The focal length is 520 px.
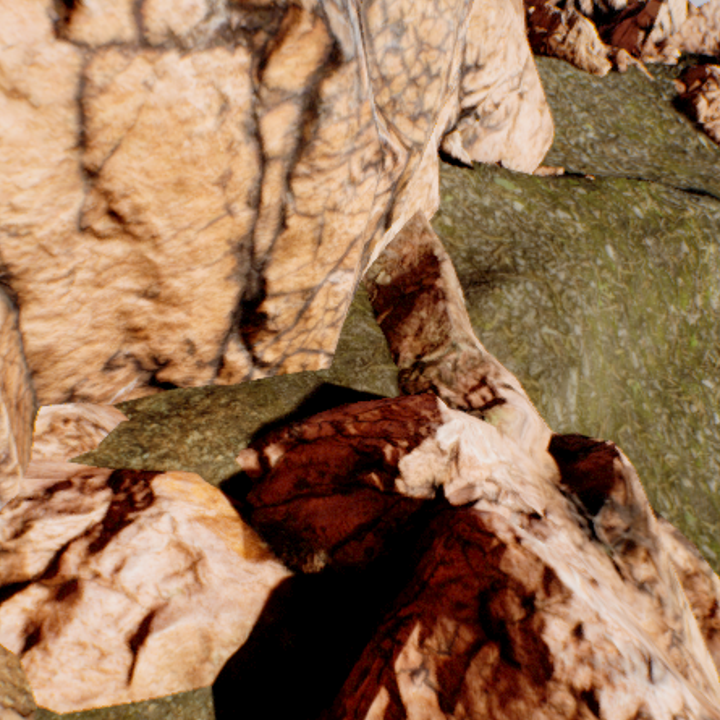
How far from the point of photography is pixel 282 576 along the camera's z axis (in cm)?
1353

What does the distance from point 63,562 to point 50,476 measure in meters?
2.36

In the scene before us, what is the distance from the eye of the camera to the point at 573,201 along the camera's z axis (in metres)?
36.4

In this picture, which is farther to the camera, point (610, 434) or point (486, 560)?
point (610, 434)

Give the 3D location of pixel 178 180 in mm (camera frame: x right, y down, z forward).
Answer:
(-3847, -3754, 11614)

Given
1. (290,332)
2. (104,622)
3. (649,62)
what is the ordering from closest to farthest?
(104,622) < (290,332) < (649,62)

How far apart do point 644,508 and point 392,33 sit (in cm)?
1916

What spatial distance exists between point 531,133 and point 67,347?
116 ft

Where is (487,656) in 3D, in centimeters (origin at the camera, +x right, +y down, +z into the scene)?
(289, 671, 1099)

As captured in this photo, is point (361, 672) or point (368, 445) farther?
point (368, 445)

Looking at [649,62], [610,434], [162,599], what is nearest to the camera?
[162,599]

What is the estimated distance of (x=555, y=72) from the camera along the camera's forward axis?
61.3 m

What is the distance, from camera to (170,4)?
31.8 ft

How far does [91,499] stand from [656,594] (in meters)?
18.3

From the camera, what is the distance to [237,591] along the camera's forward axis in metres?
12.9

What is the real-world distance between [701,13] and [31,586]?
96732 millimetres

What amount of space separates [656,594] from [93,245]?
20163 mm

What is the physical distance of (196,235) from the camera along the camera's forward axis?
12938mm

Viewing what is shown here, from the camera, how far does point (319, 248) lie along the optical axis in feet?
51.5

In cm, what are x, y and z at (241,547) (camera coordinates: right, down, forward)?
(-321, 516, 1378)

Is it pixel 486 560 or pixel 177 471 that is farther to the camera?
pixel 177 471

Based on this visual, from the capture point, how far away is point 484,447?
1770 centimetres

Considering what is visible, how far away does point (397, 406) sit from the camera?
17.7 meters
